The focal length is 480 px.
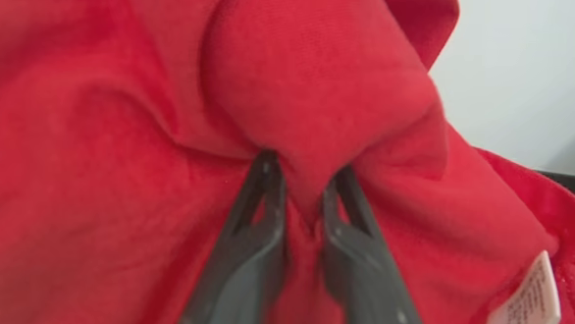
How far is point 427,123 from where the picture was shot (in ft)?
0.35

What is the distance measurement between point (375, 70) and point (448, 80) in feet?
2.01

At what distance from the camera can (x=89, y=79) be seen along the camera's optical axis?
99 millimetres

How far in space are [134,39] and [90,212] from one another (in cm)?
3.8

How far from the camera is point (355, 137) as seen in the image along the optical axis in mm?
98

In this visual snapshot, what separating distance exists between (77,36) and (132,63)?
0.01m

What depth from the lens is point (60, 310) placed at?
0.10 metres

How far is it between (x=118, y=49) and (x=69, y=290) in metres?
0.05

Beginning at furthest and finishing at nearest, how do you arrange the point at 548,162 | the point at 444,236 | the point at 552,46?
the point at 548,162 > the point at 552,46 > the point at 444,236

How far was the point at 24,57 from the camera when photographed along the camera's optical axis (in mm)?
96

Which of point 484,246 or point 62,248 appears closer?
point 62,248

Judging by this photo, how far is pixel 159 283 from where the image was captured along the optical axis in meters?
0.10

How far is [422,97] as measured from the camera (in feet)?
0.34

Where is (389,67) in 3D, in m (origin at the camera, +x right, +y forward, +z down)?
(0.022, 0.100, -0.020)

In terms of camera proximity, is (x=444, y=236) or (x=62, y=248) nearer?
(x=62, y=248)

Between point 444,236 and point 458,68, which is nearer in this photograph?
point 444,236

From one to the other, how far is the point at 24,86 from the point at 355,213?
73 mm

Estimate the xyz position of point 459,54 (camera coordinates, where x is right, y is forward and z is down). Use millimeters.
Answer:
(238, 637, -148)

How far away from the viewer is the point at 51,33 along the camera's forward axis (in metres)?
0.10

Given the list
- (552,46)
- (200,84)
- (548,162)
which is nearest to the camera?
(200,84)

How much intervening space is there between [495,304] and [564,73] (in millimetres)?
639

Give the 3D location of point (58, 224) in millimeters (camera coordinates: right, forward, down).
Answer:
(-48, 99, 13)

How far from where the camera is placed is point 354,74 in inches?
3.85
